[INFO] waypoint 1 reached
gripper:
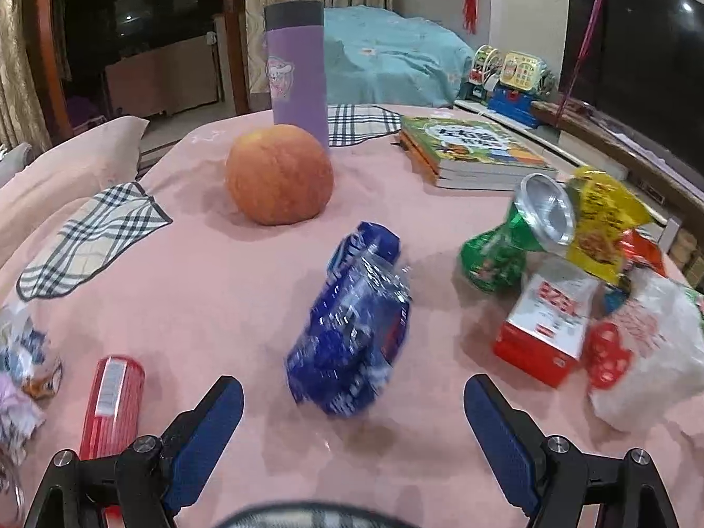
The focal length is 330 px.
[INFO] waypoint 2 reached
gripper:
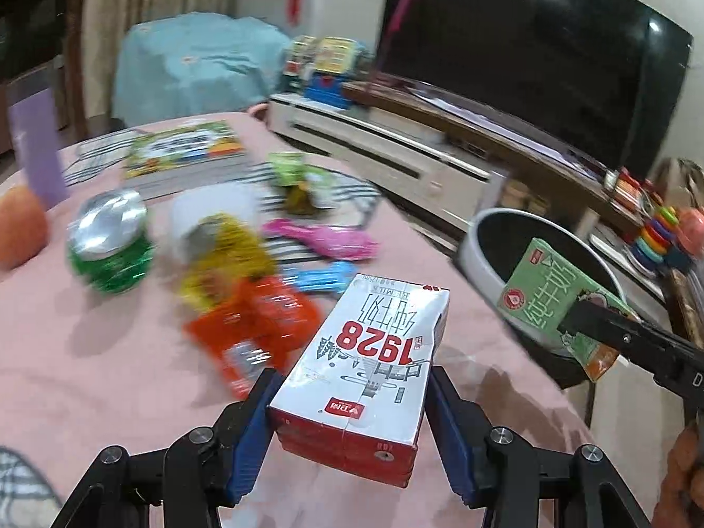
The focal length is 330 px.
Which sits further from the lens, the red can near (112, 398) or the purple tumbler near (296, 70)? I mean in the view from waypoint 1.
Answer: The purple tumbler lies farther out.
